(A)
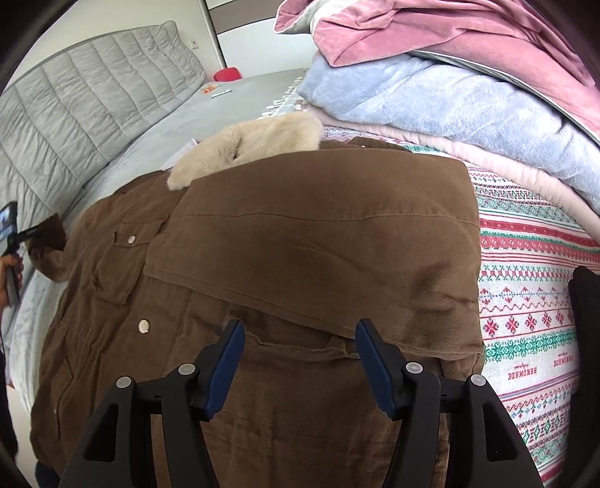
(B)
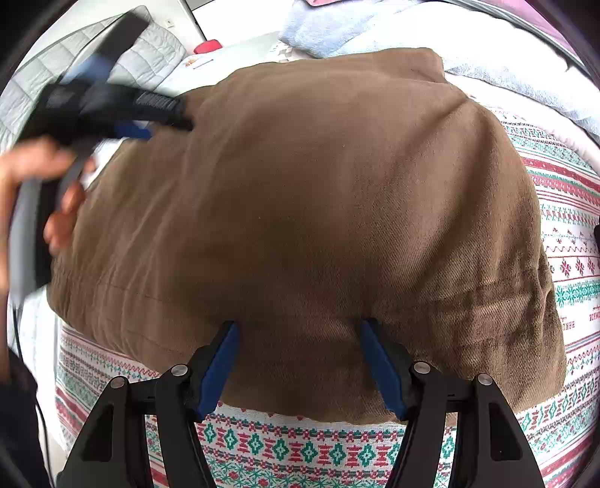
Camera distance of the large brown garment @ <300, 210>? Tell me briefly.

5.5 in.

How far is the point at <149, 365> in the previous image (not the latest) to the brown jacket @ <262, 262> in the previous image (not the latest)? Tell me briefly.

roughly 5.8 in

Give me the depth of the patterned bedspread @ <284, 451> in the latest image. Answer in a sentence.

I'd say 4.6 in.

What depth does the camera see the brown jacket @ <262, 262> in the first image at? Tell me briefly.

Roughly 7.8 in from the viewpoint.

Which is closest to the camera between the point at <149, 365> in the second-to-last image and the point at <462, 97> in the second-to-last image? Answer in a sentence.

The point at <149, 365> in the second-to-last image is closest.

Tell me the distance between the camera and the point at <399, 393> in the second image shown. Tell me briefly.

Estimated at 2.5 in.

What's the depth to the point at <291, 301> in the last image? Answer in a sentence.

I'd say 4.9 in.

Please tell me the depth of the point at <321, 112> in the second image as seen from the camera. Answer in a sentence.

It's 6.2 in away.

